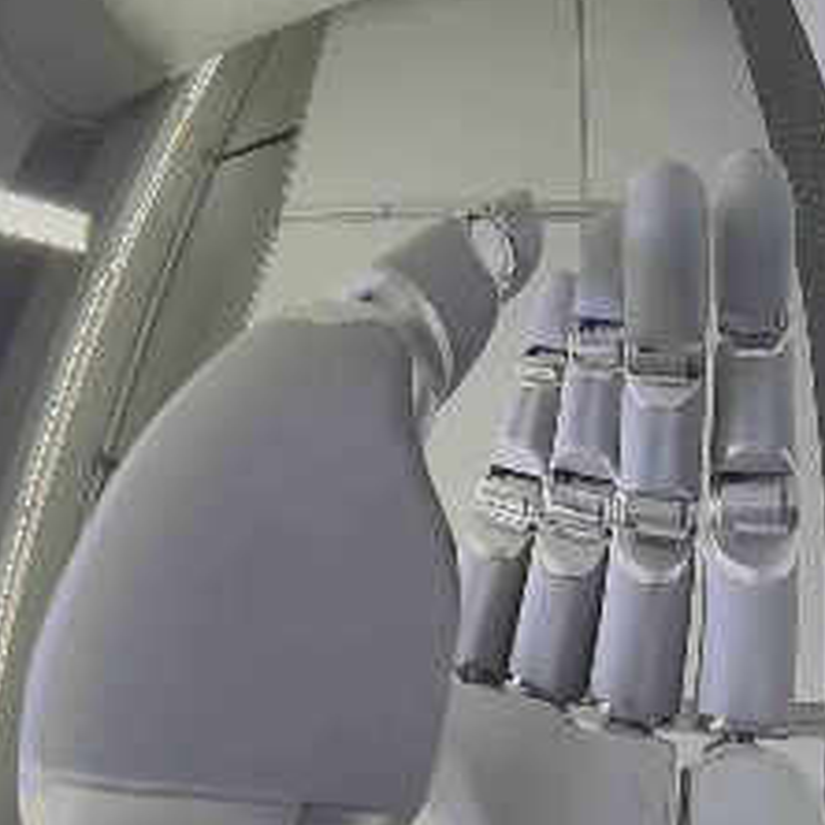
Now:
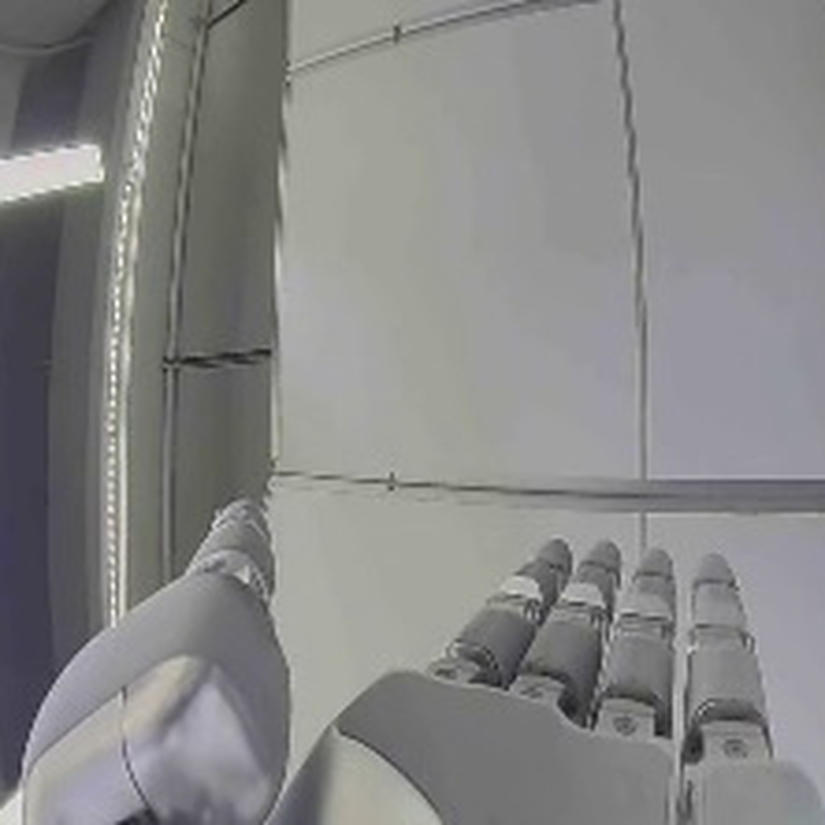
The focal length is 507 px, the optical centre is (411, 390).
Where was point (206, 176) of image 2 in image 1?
[179, 296]
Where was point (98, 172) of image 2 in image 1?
[82, 245]
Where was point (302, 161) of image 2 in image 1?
[273, 300]
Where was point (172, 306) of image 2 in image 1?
[118, 408]
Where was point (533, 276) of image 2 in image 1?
[473, 463]
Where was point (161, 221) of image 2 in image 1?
[128, 322]
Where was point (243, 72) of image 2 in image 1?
[236, 212]
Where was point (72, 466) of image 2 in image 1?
out of view
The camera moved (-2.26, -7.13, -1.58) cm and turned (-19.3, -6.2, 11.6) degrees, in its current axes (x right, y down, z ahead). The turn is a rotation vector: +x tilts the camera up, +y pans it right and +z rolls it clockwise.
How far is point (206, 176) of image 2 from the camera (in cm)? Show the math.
In image 1: (179, 296)
Lens distortion: too large to triangulate
Depth ~ 162.8 cm
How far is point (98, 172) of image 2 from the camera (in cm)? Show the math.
In image 1: (82, 245)
Lens distortion: too large to triangulate
Depth ~ 113.3 cm
